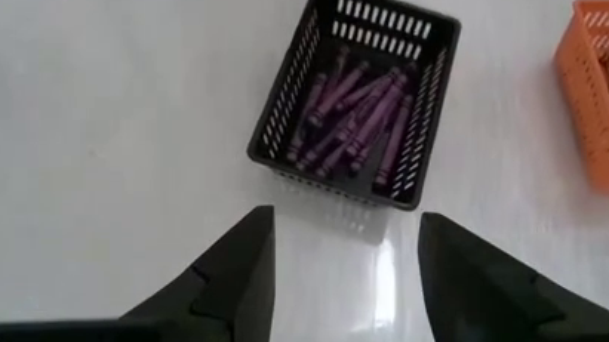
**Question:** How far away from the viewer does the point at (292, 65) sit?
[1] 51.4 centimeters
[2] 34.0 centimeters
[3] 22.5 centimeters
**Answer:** 2

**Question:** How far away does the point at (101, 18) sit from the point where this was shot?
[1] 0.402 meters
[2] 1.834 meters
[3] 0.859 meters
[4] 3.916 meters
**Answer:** 1

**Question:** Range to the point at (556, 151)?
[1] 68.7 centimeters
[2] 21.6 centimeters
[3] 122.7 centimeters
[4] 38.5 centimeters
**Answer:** 4

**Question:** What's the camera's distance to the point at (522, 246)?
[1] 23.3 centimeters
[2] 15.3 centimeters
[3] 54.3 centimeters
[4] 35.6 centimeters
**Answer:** 4

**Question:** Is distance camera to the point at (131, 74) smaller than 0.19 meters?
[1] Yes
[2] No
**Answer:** 2

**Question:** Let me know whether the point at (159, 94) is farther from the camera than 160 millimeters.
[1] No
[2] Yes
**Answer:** 2

